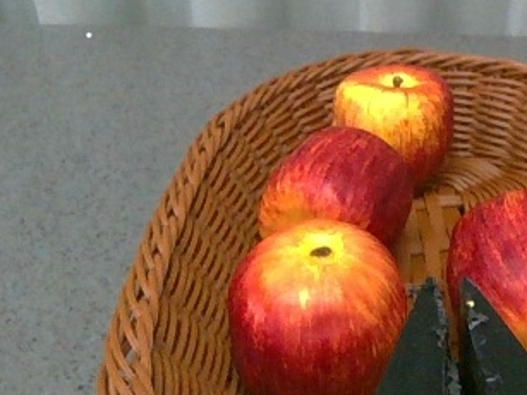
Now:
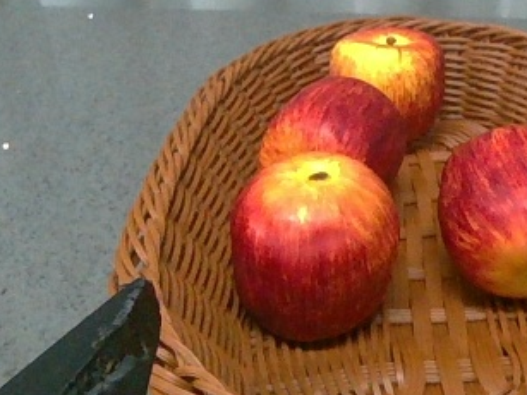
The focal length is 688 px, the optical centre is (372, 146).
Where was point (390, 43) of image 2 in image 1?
[396, 85]
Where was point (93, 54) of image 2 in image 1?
[91, 78]
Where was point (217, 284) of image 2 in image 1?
[214, 360]
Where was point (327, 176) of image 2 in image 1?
[329, 251]
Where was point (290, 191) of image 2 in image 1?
[291, 271]
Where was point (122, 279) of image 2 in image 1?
[111, 378]
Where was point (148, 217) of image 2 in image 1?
[141, 295]
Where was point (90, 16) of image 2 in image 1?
[88, 35]
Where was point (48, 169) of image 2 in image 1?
[43, 212]
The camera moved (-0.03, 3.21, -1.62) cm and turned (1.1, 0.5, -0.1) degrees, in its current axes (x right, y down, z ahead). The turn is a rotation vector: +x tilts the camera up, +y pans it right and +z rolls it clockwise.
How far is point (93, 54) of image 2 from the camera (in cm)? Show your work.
Same point in image 1: (91, 78)
Lens distortion: small
Without the rotation = (91, 78) rotated by (-1.1, -0.5, 0.1) degrees = (85, 91)
Shift in y = 91 - 54 = 37 px
Pixels from centre = 91 - 146 = -55 px
Depth = (focal length * move down - pixels from centre * move ahead) / shift = (688 * 3.21 - (-55) * (-1.62)) / 37 = (2208.48 - 89.1) / 37 = 2119.38 / 37 = 57.3 cm
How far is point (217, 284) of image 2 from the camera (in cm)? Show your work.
Same point in image 1: (214, 360)
Lens distortion: small
Without the rotation = (214, 360) rotated by (-1.1, -0.5, 0.1) degrees = (206, 375)
Shift in y = 375 - 284 = 91 px
Pixels from centre = 375 - 146 = 229 px
Depth = (focal length * move down - pixels from centre * move ahead) / shift = (688 * 3.21 - 229 * (-1.62)) / 91 = (2208.48 - (-370.98)) / 91 = 2579.46 / 91 = 28.3 cm
